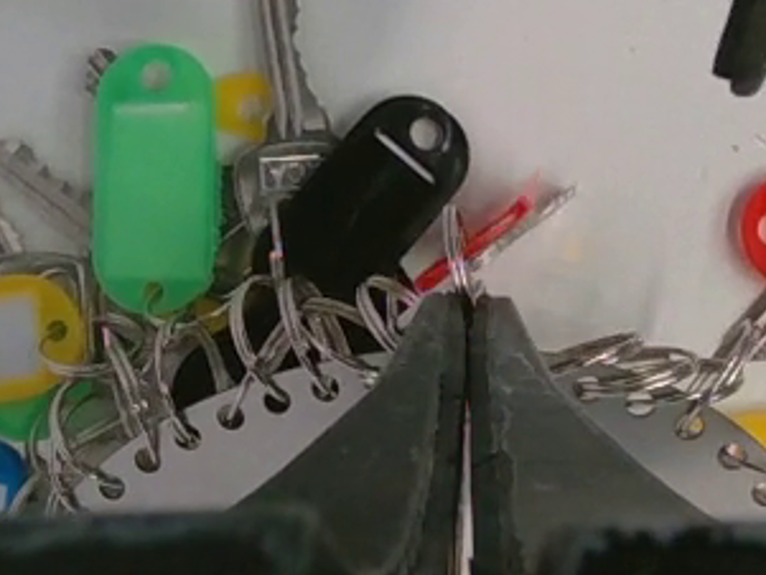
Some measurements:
**Question:** Would you mind estimating how wide the green tag located at (156,171) is? Roughly is fine. Tell me briefly.
**Answer:** Around 2cm, I'd say.

**Question:** Before I go further, how long is the green tag located at (156,171)? Roughly is fine. Tell me briefly.
**Answer:** Probably 5cm.

**Question:** What depth would a depth sensor at the camera report for the green tag located at (156,171)? Roughly is fine. Tell me briefly.
**Answer:** About 19cm.

